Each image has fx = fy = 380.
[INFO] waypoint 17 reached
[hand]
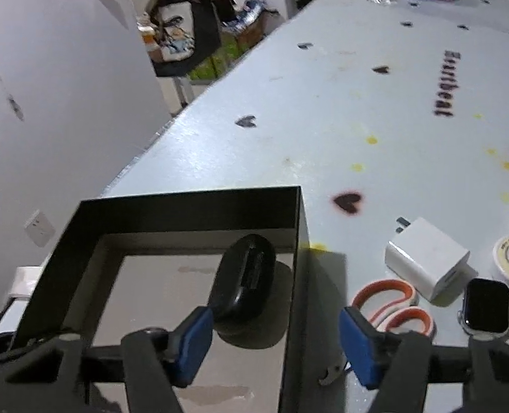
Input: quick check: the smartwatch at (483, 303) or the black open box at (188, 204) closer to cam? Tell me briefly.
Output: I'd say the smartwatch.
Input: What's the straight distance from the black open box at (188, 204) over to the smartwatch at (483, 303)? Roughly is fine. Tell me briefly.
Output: That's roughly 23 cm.
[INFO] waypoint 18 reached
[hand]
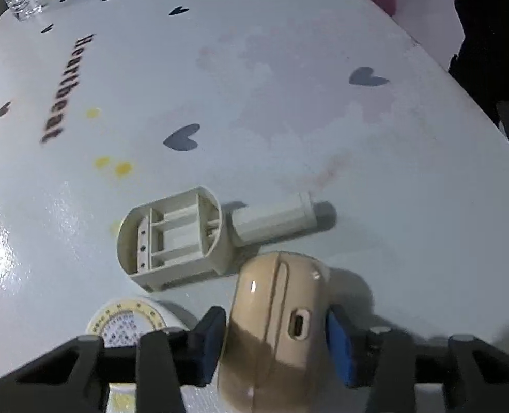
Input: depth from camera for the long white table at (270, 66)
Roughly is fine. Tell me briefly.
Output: Somewhere near 31 cm.
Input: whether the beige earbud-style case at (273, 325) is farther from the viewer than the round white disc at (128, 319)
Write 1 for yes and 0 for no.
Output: 0
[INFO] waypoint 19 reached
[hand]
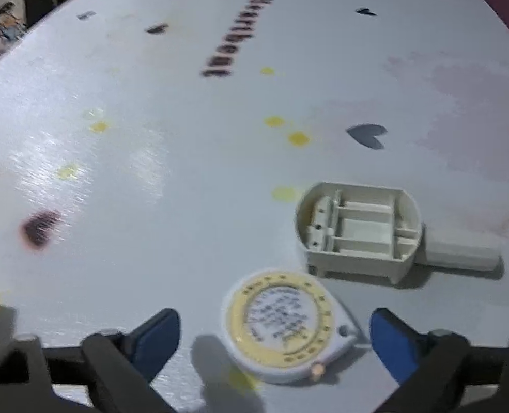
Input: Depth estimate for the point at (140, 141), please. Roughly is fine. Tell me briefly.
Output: Close to 26 cm.
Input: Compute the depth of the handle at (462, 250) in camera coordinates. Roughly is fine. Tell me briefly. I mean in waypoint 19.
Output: Roughly 17 cm.
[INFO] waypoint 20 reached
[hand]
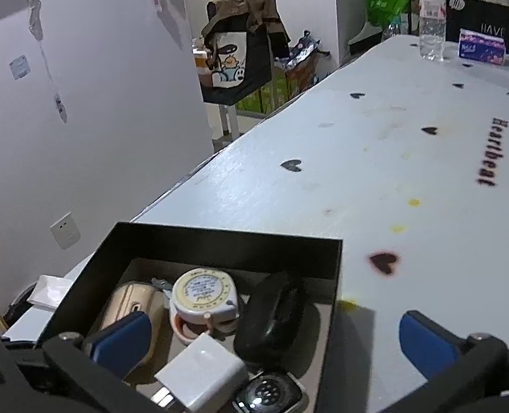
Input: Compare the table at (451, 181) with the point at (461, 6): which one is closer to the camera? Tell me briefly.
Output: That's the table at (451, 181).
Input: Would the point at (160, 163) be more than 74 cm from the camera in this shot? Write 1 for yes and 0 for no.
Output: 1
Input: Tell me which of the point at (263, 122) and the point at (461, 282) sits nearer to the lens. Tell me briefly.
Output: The point at (461, 282), by the look of it.
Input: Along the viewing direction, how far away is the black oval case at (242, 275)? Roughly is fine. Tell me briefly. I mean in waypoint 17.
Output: I'd estimate 26 cm.
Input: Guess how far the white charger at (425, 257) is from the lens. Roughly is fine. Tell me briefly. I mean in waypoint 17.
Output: 25 cm, roughly.
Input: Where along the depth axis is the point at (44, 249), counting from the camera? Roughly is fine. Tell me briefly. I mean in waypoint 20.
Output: The depth is 109 cm.
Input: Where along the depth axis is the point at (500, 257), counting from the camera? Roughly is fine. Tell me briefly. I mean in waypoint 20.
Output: Its depth is about 31 cm.
